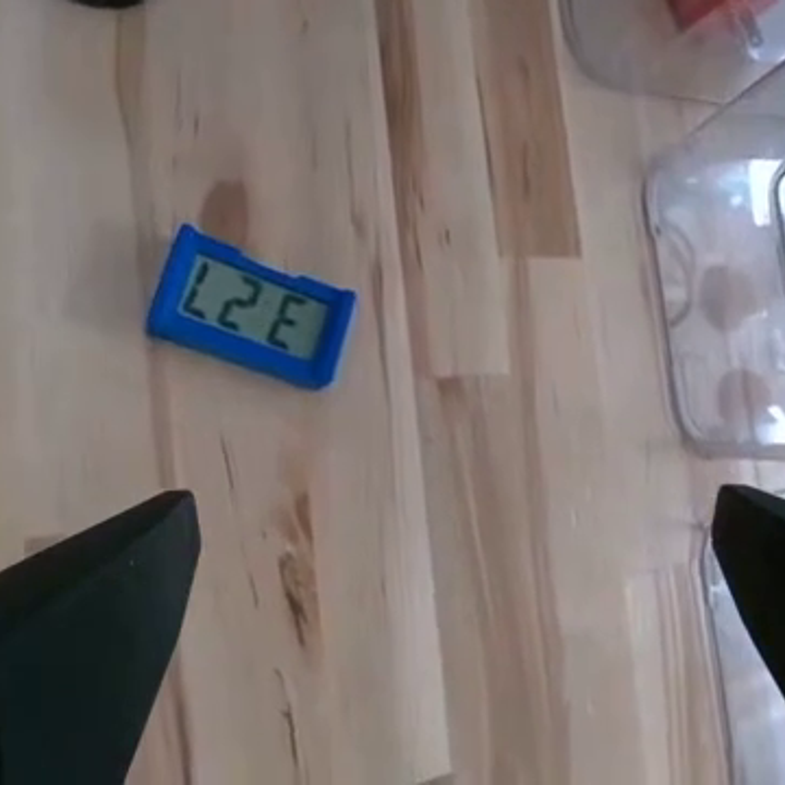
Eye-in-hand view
How far should the jaws open to grab the small blue clock at column 243, row 312 (centimetres)? No need to be exact.
3 centimetres
Looking at this picture, how long is the small blue clock at column 243, row 312 (centimetres)? No need to be exact.
6 centimetres
What is the distance between the camera and the small blue clock at column 243, row 312 (centimetres)? No need to be exact.
23 centimetres
